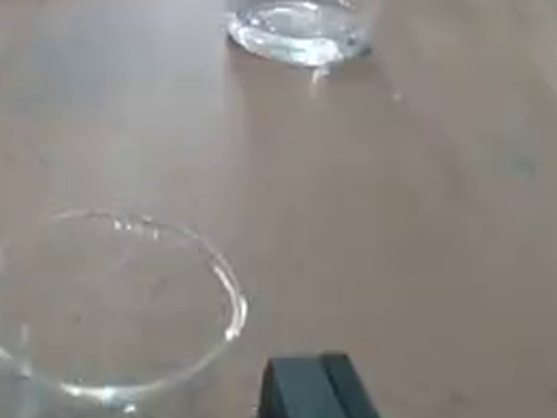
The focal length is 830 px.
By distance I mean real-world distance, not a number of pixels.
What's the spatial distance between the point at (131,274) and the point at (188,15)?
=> 0.202 m or so.
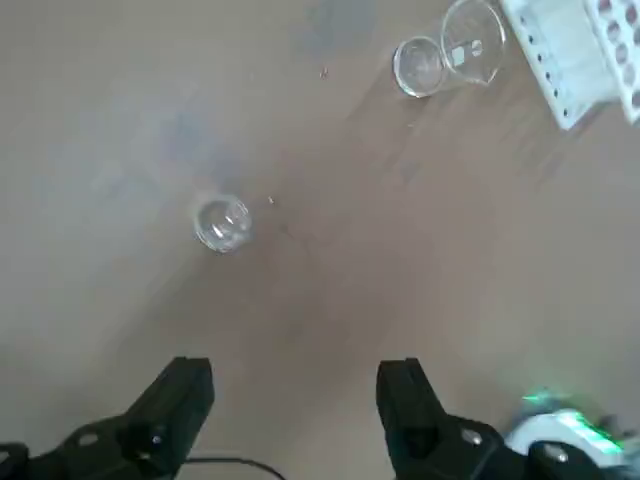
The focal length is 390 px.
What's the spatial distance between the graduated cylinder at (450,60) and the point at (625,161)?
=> 0.364 m or so.
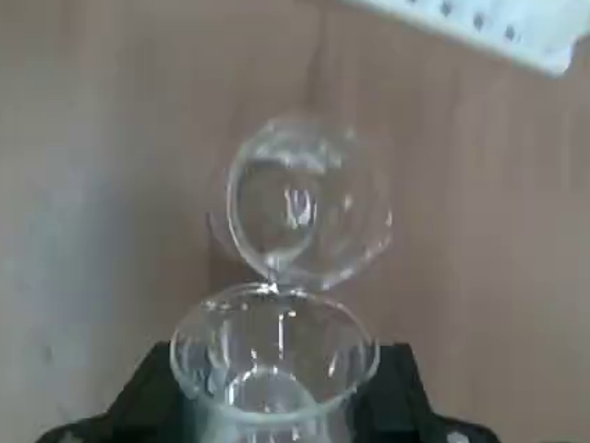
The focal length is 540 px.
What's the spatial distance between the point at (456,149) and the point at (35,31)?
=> 0.276 m or so.
